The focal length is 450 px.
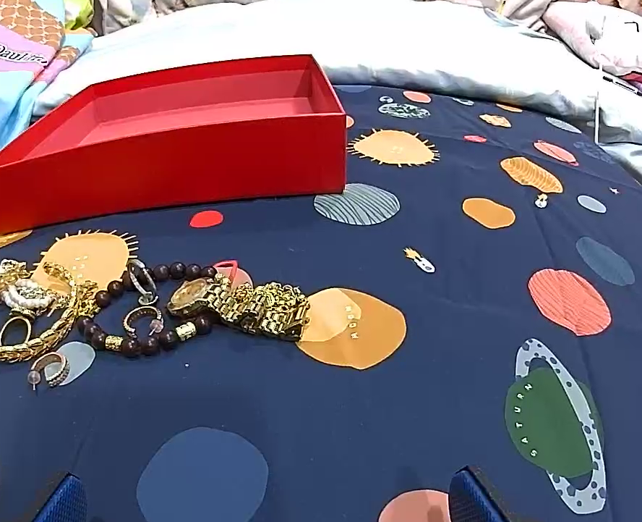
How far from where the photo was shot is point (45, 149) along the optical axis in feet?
1.072

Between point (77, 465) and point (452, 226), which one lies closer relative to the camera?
point (77, 465)

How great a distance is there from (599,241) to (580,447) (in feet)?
0.541

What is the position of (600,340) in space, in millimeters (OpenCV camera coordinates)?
(131, 29, 177)

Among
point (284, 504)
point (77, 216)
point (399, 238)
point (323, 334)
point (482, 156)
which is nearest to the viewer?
point (284, 504)

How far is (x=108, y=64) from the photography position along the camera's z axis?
0.559 meters

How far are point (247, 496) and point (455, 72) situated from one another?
51.1 cm

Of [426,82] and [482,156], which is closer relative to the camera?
[482,156]

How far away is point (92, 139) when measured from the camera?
0.398 metres

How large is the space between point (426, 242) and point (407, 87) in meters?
0.330

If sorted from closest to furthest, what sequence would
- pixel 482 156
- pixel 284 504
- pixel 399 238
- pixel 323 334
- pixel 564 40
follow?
pixel 284 504
pixel 323 334
pixel 399 238
pixel 482 156
pixel 564 40

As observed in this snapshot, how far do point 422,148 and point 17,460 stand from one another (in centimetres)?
33.2

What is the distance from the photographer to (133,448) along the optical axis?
0.133 metres

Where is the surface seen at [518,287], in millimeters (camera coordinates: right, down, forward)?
(97, 9, 206)

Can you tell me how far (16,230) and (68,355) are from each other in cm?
14.8

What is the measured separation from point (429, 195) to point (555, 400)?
15.7 centimetres

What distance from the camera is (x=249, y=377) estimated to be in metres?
0.159

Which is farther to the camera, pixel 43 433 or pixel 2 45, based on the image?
pixel 2 45

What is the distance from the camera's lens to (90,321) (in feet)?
0.593

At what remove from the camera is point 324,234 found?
23.9cm

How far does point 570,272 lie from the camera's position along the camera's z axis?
0.717ft

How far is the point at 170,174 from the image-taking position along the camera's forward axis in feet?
0.819

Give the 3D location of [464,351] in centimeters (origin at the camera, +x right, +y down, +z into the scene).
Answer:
(5.8, 3.4, 17.1)
